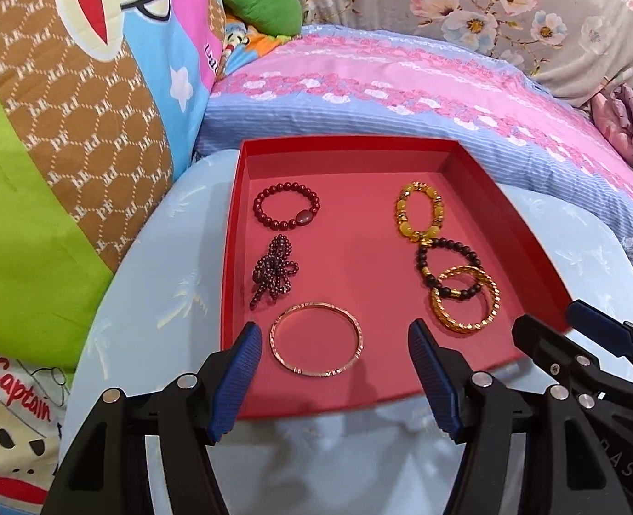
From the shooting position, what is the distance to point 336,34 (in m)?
0.70

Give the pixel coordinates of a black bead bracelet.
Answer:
[449,268]

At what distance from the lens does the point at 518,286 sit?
8.10 inches

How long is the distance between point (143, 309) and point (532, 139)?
59.0cm

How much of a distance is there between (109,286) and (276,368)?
17.5 cm

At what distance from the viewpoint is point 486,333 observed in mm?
186

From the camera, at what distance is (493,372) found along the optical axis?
166 mm

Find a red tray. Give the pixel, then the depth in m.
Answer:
[360, 245], 0.239 m

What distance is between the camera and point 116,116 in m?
0.19

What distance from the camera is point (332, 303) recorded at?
0.672 ft

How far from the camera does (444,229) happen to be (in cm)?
25.4

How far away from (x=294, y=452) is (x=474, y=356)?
0.14 meters

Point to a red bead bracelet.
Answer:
[286,206]

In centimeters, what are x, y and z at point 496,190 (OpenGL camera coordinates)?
(17.3, 6.4, -22.8)

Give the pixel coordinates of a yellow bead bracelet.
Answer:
(419,213)

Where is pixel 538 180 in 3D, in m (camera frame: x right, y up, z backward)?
(0.343, 0.118, -0.326)

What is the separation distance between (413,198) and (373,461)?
0.24 m

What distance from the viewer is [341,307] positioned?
20.3cm

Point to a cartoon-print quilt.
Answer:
(57,134)

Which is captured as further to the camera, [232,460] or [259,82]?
[259,82]

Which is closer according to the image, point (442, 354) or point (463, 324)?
point (442, 354)

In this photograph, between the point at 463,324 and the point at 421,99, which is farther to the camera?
the point at 421,99

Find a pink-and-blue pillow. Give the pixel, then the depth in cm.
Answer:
(424, 88), 42.7 cm
